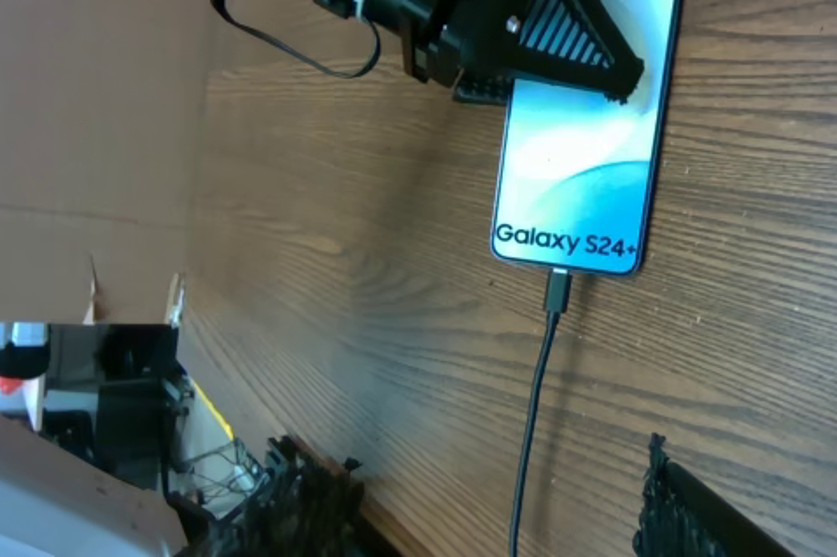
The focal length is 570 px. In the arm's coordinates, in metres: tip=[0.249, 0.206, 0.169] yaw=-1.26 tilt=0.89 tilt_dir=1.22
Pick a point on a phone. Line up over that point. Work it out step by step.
Phone: pixel (582, 144)
Where the gripper would land: (818, 393)
Offset right in the picture ≈ -0.102 m
Offset up in the picture ≈ 0.118 m
Picture right, in the arm's axes = (cos(yaw), sin(yaw)) = (cos(-1.26), sin(-1.26)) = (0.306, -0.952)
Picture up, in the arm's axes = (-sin(yaw), cos(yaw)) = (0.952, 0.306)
Move = offset right × picture right + offset up × picture up = -0.102 × (0.306, -0.952) + 0.118 × (0.952, 0.306) = (0.081, 0.133) m
Target = tip + move = (0.249, 0.206) + (0.081, 0.133) = (0.330, 0.339) m
Length of the move = √(0.081² + 0.133²) = 0.156 m
Lined up to begin with (within 0.02 m)? 0.156 ≥ 0.02, so no
